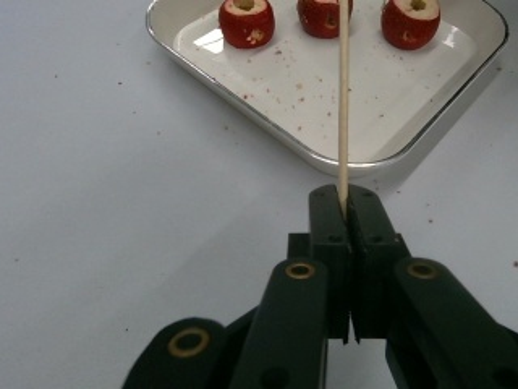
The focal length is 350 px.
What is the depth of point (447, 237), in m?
0.14
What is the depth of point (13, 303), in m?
0.12
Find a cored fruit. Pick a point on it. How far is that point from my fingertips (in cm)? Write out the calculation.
Where the fingertips would meet: at (334, 218), depth ≈ 11.4 cm
Cored fruit: at (245, 36), depth ≈ 17.9 cm
Ahead = object depth − fingertip depth = 17.9 − 11.4 = 6.5 cm
Right of the fingertips ≈ -4.0 cm
Down from the fingertips ≈ -8.8 cm
Straight-line distance = √(ahead² + right² + down²) = √(6.5² + (-4.0)² + (-8.8)²) = 11.6 cm
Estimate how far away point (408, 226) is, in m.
0.14
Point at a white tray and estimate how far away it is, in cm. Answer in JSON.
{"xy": [274, 78], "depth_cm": 17.8}
